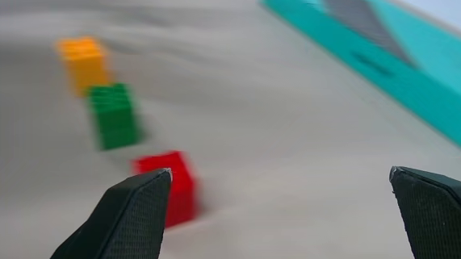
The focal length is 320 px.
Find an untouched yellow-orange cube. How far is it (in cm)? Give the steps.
Pixel: (83, 56)
Opposite edges: (67, 70), (105, 55)
Size in pixels = √((105 - 67)² + (70 - 55)²) = 41 px
Actual size ≈ 2.8 cm
Distance = focal length × actual size / size in pixels = 320 × 2.8 / 41 = 21.9 cm
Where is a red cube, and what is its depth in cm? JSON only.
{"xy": [182, 195], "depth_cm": 16.9}
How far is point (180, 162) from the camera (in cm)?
17.5
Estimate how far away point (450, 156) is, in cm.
27.0
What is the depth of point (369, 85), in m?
0.340
